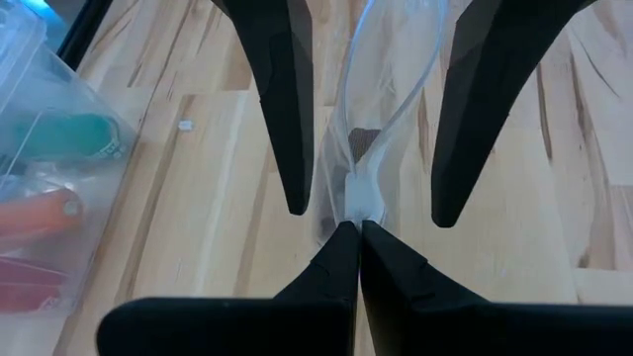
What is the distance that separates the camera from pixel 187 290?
11.37 inches

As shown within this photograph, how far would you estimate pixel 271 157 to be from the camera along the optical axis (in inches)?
13.34

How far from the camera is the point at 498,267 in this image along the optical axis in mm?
258

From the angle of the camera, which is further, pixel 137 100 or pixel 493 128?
pixel 137 100

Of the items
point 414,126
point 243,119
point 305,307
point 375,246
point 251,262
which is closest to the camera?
point 305,307

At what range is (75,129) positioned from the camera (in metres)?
0.326

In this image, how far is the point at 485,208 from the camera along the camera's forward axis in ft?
0.922

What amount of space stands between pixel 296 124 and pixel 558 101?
337 mm

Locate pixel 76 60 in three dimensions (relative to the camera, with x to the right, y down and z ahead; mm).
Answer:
(-351, -175, 458)

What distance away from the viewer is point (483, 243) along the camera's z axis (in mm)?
268

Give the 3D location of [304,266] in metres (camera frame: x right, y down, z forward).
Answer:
(-0.014, 0.075, 0.283)

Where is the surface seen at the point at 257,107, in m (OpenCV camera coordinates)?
(-0.072, -0.086, 0.372)

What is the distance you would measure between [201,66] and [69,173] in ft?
0.647

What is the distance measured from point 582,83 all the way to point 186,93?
17.34 inches

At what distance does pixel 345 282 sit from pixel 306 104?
0.054 m

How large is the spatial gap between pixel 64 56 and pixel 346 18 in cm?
40.0

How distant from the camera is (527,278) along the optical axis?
0.252 meters

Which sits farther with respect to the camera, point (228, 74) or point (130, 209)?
point (228, 74)

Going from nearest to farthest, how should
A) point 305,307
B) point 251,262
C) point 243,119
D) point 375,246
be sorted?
point 305,307
point 375,246
point 251,262
point 243,119

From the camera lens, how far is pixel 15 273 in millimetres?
255

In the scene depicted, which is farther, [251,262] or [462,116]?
[251,262]

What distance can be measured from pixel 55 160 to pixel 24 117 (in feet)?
0.234

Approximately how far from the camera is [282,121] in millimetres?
94
